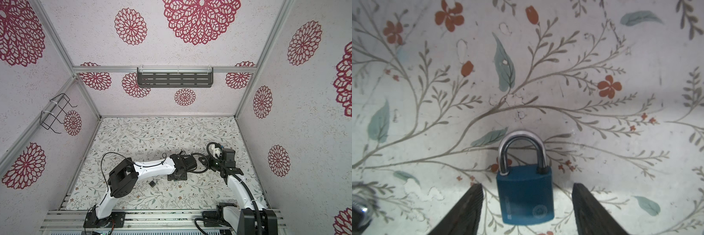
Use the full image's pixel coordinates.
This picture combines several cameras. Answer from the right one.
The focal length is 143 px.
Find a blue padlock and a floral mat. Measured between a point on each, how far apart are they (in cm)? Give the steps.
Blue padlock: pixel (525, 195), depth: about 9.4 cm
Floral mat: pixel (623, 49), depth: about 8.6 cm
Difference in the image plane: about 10.5 cm
Depth difference = 9.4 - 8.6 = 0.8 cm
Distance = sqrt(difference in the image plane^2 + depth difference^2) = sqrt(10.5^2 + 0.8^2) = 10.5 cm
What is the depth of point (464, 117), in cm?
9.7
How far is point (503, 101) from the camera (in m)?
0.094
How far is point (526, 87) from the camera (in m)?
0.092
